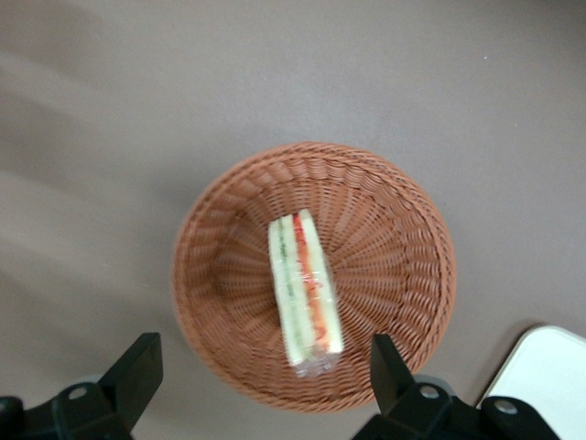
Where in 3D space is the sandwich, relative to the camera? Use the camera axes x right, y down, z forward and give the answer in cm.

(1.0, 6.1, 32.1)

